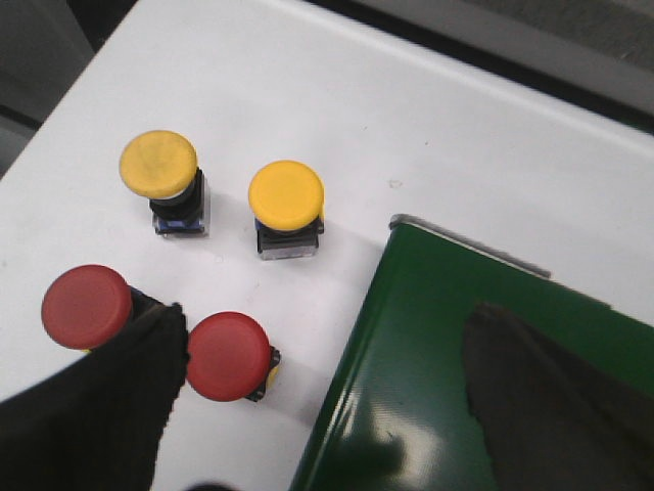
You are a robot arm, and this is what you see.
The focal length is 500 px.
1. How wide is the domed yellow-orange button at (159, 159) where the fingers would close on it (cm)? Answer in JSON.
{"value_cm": 3.7}
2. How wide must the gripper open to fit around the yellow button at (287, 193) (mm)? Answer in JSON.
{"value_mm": 37}
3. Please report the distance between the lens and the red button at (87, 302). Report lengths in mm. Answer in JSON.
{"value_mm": 224}
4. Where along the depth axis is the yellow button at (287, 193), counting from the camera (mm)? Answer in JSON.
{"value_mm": 250}
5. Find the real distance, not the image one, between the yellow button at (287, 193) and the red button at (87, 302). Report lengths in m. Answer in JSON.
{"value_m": 0.103}
